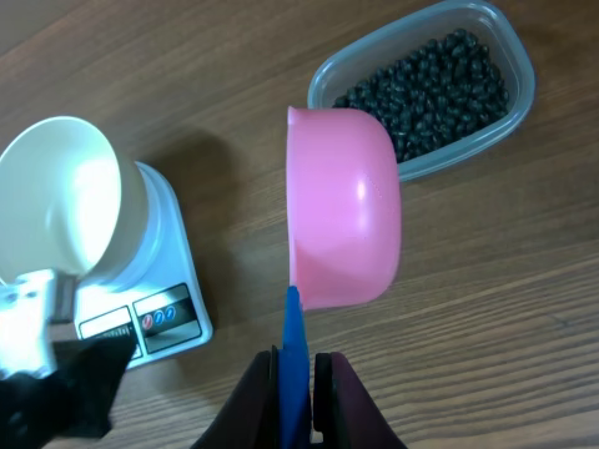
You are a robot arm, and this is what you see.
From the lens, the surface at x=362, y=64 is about 33.8 centimeters away.
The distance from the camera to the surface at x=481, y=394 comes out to 32.5 centimeters.
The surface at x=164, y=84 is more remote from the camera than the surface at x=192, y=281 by 7.5 centimeters.
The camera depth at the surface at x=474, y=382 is 32.8 centimeters.
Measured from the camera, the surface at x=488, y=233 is 34.1 centimeters away.
